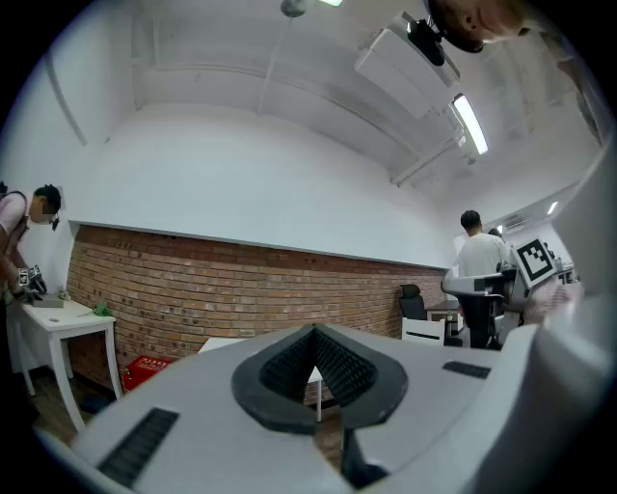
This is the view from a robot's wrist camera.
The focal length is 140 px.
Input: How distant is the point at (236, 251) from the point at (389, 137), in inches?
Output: Close to 97.5 inches.
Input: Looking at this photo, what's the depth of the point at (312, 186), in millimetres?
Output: Around 1337 millimetres.
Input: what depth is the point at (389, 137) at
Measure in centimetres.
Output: Approximately 167.3 centimetres.
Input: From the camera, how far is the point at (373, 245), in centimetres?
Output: Roughly 145.7 centimetres.
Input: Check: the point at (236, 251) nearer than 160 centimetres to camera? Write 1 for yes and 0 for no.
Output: 1
